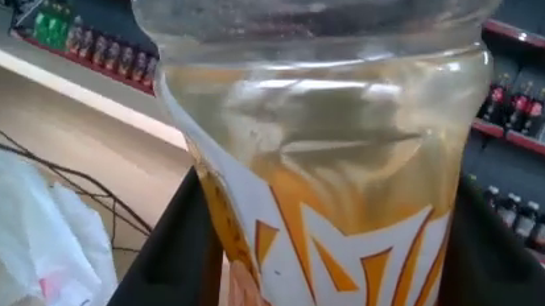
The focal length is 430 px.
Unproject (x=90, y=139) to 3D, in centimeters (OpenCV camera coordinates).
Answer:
(-27.7, -2.0, 66.7)

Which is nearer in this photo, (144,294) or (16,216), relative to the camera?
(144,294)

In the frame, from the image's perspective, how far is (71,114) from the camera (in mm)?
673

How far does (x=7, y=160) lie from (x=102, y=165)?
30.7 cm

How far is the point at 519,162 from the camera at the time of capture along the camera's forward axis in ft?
6.057

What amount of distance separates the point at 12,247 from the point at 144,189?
29.8 cm

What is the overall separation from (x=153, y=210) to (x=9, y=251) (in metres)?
0.294

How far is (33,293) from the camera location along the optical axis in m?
0.345

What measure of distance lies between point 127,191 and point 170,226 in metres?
0.596

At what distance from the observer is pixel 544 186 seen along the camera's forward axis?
1.818 meters

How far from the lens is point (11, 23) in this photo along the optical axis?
7.368 ft

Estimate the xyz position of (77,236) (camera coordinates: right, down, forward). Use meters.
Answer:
(-0.157, 0.068, 0.349)

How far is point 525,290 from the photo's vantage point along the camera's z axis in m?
0.074

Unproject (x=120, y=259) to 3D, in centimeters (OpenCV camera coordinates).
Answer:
(-18.6, 13.2, 53.1)

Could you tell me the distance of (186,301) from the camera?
0.247ft

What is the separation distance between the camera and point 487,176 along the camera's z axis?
1.896 meters

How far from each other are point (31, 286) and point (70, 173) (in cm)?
35.9

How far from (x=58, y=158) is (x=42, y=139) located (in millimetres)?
42

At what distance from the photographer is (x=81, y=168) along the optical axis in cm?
67.8
